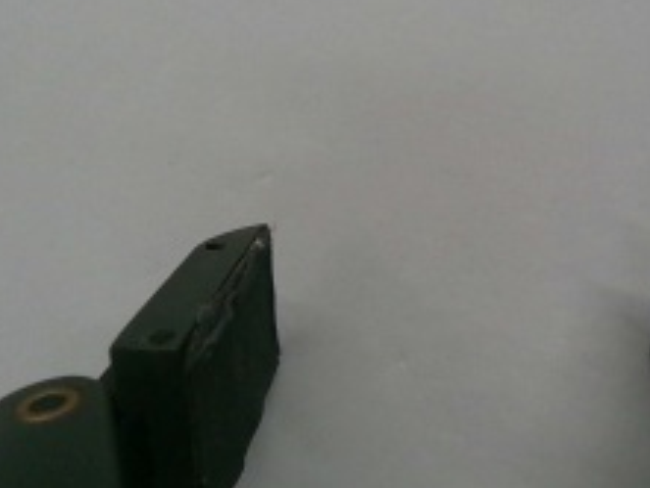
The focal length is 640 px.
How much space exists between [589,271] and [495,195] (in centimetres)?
2.3

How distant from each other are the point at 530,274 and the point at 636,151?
0.038m

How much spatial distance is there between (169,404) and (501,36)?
11.4cm

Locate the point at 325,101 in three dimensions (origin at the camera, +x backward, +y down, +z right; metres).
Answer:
(-0.138, -0.031, 0.000)

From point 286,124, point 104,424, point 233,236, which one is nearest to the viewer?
point 104,424

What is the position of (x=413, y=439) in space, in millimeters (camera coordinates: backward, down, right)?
(-102, 31, 14)

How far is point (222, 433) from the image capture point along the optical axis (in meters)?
0.074

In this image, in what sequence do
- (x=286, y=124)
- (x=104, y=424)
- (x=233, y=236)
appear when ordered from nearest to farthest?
(x=104, y=424) < (x=233, y=236) < (x=286, y=124)

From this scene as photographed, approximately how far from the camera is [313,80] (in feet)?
0.463

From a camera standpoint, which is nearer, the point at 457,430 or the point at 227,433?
the point at 227,433

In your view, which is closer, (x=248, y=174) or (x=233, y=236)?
(x=233, y=236)

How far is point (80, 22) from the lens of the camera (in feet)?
0.514

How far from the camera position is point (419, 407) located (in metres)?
0.105

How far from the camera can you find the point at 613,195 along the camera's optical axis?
0.392 ft

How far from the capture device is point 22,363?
117 mm

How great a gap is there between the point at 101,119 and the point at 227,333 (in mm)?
83

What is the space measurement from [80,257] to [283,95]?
0.170 ft

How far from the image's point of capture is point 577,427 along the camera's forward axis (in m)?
0.100

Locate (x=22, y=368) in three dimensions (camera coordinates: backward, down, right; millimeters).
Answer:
(-116, 21, -50)

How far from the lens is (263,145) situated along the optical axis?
0.439ft

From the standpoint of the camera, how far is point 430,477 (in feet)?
0.325

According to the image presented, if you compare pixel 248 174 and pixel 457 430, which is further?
pixel 248 174

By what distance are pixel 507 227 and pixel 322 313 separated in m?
0.038
